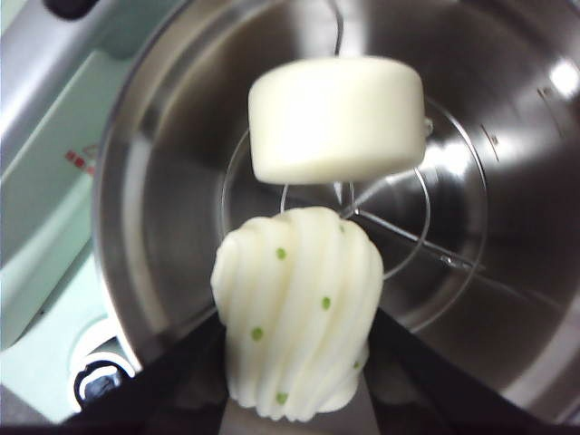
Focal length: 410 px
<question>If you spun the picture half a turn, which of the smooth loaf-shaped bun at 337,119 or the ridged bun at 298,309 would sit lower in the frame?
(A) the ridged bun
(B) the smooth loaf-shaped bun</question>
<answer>B</answer>
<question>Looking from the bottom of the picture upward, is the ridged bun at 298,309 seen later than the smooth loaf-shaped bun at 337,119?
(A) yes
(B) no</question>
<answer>B</answer>
